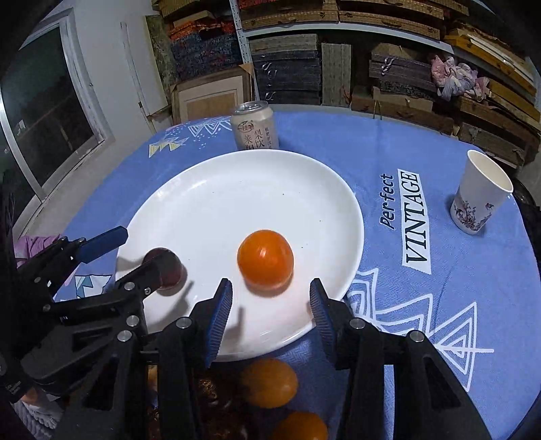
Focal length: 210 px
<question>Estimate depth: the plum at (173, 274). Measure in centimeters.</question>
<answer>Somewhere near 16.1 centimeters.</answer>
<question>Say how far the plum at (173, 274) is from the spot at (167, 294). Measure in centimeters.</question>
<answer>Somewhere around 3.3 centimeters.</answer>
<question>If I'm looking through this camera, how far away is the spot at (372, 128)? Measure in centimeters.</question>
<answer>Roughly 33.2 centimeters.</answer>
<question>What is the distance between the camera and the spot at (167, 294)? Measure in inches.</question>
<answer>About 6.9 inches.</answer>
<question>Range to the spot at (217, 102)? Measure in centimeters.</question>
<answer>Estimated at 107.7 centimeters.</answer>
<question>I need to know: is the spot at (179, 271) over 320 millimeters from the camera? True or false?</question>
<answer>False.</answer>
